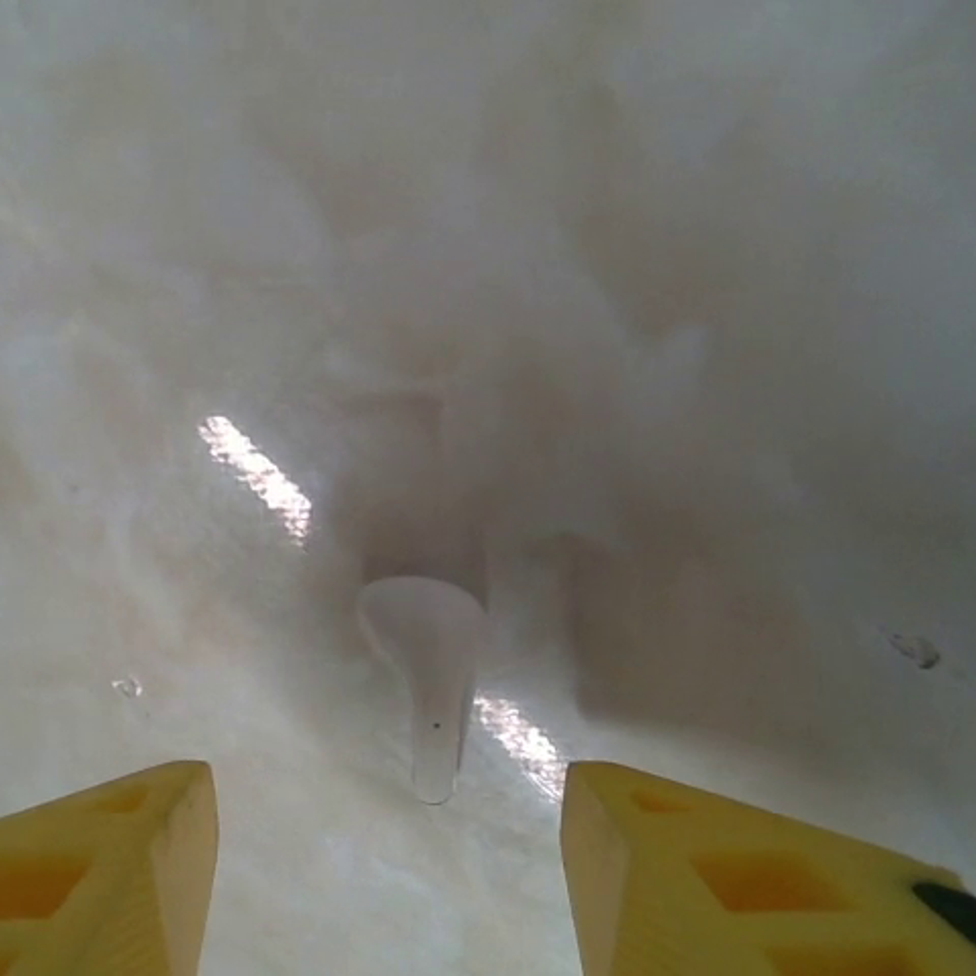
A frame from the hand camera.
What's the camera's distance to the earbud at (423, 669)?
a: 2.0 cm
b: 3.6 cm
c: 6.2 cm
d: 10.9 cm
d: 10.9 cm
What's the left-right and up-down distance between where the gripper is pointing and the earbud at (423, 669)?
0.5 cm to the right and 0.4 cm up
